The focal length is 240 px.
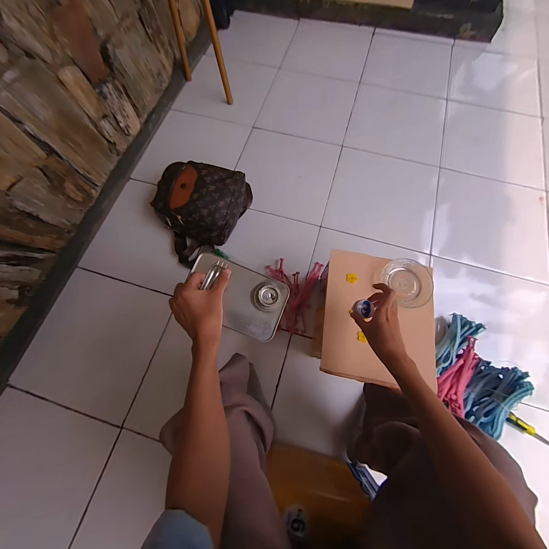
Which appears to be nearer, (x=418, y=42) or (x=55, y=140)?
(x=55, y=140)

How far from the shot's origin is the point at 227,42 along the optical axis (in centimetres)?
127.8

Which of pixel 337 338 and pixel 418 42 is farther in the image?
pixel 418 42

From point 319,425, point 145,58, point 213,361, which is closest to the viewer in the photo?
point 213,361

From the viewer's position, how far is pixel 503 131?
930 mm

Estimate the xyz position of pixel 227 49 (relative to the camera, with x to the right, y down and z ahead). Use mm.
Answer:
(-255, -1228, 1299)

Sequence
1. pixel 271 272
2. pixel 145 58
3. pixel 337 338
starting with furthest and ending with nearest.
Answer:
pixel 145 58, pixel 271 272, pixel 337 338

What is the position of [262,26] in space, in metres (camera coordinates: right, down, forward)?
(-0.067, -1.359, 1.307)

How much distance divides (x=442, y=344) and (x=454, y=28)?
4.777ft

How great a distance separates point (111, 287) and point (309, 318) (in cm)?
79.3

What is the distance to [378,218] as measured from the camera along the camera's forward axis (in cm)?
86.5

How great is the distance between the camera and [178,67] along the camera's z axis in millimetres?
1041

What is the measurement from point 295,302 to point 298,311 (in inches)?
1.24

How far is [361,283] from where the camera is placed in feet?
1.815

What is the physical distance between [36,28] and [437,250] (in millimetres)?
1512

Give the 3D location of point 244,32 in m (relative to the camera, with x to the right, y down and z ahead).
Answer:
(-0.163, -1.311, 1.292)

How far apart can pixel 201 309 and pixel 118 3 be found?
1050mm

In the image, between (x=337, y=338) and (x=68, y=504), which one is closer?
(x=337, y=338)

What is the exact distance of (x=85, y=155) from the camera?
771mm

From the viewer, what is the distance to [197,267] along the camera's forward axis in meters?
0.404

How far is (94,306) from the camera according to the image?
0.912m

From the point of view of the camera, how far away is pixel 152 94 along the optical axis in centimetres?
94.9

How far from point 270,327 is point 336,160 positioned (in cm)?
78.5
